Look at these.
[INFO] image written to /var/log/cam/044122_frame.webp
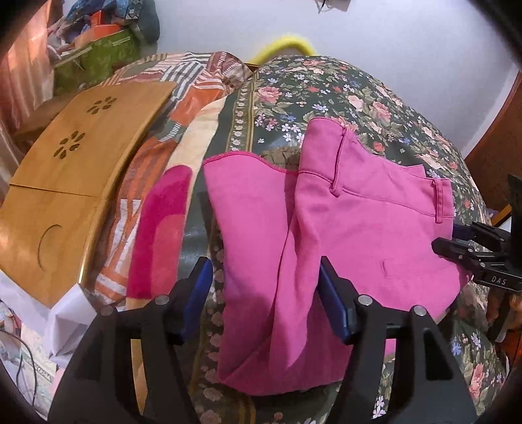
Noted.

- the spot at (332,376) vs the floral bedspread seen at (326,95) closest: the spot at (332,376)
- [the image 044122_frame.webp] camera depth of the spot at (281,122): 296 mm
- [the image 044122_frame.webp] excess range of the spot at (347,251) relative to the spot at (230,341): 28 mm
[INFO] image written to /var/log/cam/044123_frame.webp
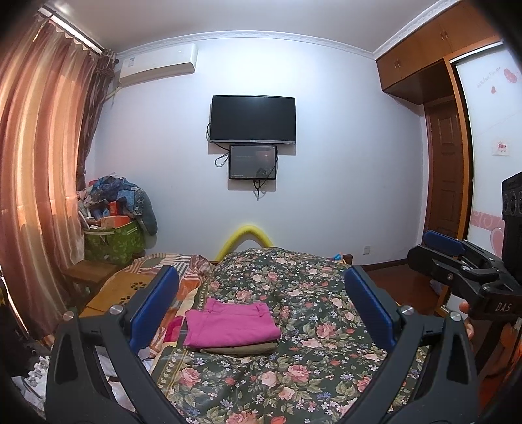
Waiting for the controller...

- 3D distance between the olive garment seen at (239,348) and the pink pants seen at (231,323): 82 mm
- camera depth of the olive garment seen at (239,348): 425 mm
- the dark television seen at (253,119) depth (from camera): 1584 mm
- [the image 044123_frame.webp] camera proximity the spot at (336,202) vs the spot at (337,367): the spot at (337,367)
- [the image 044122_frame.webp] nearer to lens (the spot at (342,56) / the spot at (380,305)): the spot at (380,305)
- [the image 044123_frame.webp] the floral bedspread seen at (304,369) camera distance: 332 mm
